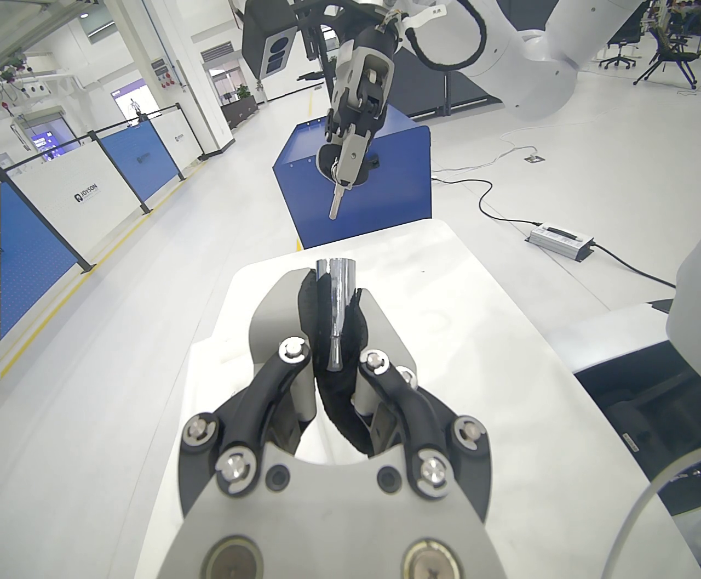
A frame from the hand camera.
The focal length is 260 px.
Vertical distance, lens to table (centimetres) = 36.6
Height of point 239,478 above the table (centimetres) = 30.3
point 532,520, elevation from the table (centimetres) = 0.0
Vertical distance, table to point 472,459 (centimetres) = 28.4
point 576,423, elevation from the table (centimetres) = 0.0
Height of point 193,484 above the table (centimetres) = 30.2
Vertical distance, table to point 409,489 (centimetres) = 29.2
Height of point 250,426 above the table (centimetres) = 30.4
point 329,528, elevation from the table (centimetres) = 29.8
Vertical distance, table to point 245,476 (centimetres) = 30.3
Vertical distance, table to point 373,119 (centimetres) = 32.3
